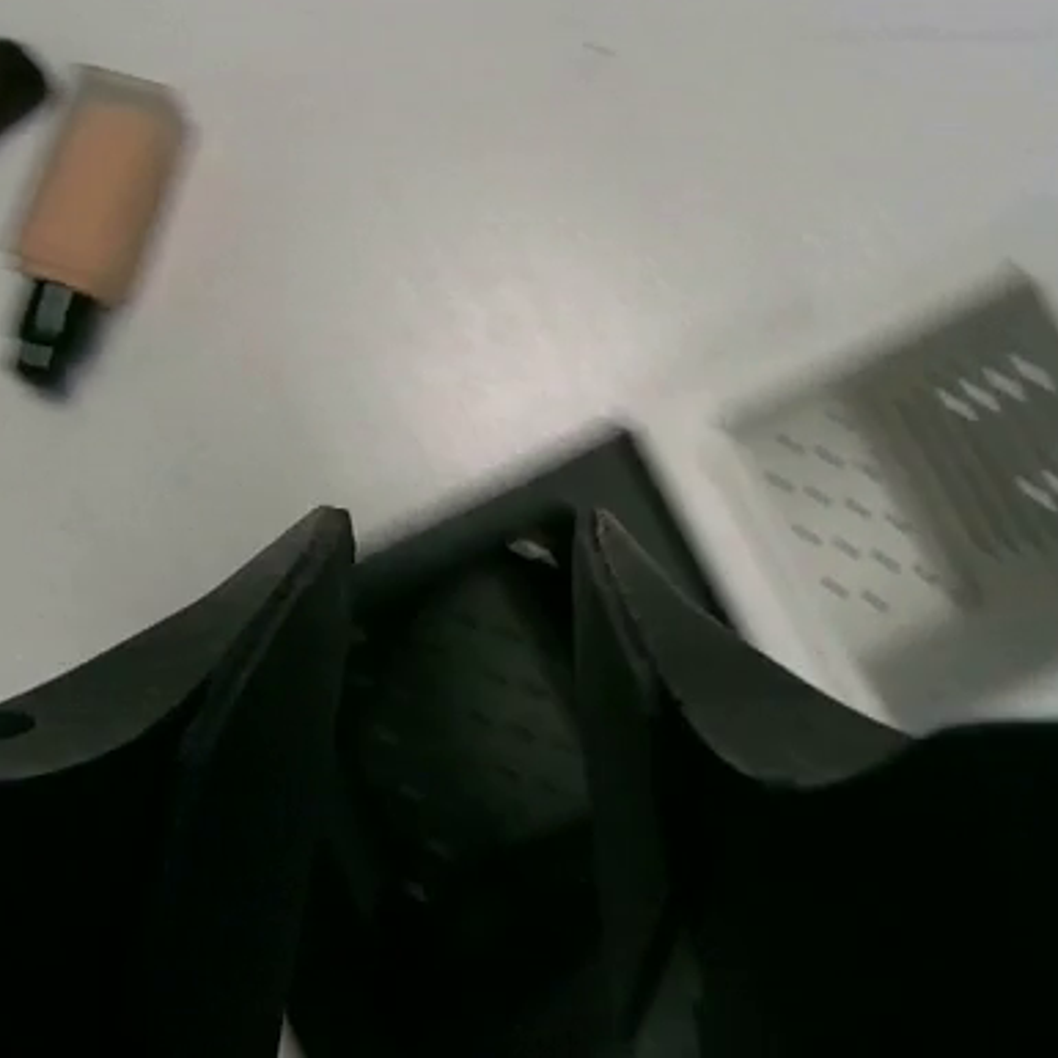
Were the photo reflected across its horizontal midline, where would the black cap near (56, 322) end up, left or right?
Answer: left
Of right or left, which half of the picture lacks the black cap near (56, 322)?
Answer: right
